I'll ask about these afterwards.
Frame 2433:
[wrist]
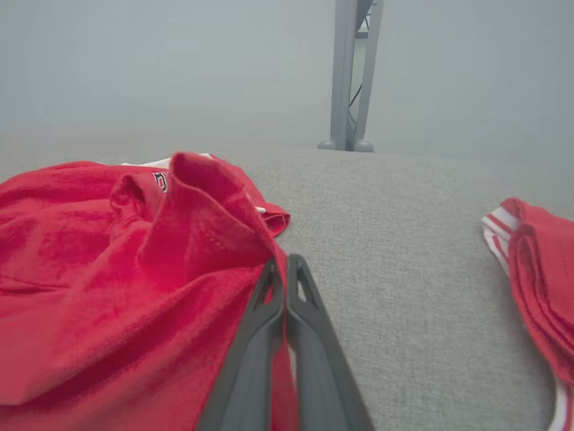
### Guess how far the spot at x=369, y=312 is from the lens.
Roughly 17 centimeters

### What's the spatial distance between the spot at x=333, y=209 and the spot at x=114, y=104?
Roughly 66 centimeters

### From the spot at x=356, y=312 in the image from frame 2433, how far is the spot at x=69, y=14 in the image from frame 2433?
Roughly 76 centimeters

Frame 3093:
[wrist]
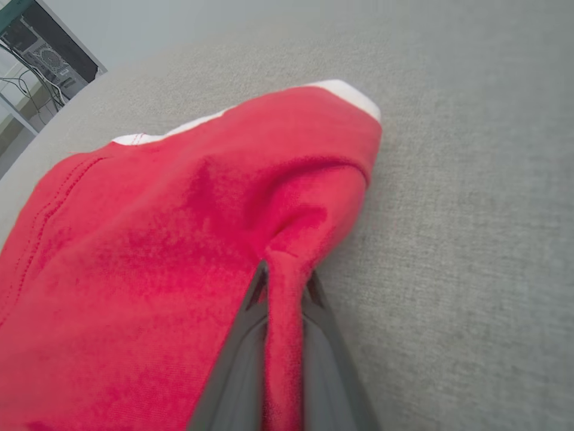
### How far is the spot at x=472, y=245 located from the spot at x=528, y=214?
Roughly 2 centimeters

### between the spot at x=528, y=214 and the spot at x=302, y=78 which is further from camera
The spot at x=302, y=78

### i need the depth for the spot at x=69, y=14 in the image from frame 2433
Roughly 57 centimeters

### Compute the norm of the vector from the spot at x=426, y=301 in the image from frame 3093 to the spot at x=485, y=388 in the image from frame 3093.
Roughly 3 centimeters

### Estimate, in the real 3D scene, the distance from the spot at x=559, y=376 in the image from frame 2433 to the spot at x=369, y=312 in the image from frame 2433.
Roughly 9 centimeters

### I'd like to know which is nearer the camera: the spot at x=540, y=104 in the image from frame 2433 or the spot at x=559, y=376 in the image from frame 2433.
The spot at x=559, y=376 in the image from frame 2433

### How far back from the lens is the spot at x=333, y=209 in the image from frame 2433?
Roughly 25 centimeters

